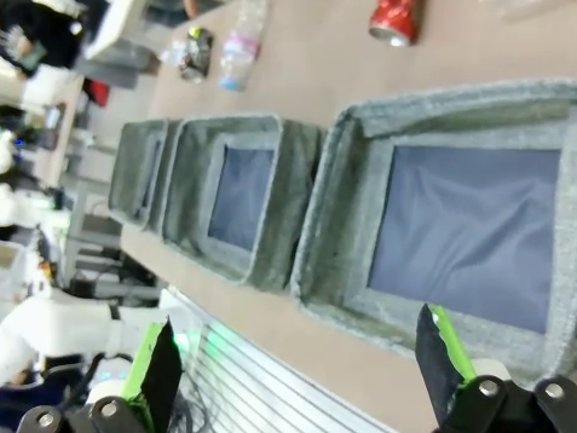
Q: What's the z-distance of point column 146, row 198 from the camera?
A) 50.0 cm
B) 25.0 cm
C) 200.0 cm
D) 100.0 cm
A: D
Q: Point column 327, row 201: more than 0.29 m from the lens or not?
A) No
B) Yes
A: B
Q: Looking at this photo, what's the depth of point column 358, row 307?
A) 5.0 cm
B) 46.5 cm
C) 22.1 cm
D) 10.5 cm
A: B
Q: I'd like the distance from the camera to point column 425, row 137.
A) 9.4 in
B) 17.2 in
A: B
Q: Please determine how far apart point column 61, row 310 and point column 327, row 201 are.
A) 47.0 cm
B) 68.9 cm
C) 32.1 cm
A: B
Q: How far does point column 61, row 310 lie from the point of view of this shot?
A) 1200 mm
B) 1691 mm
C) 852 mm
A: C
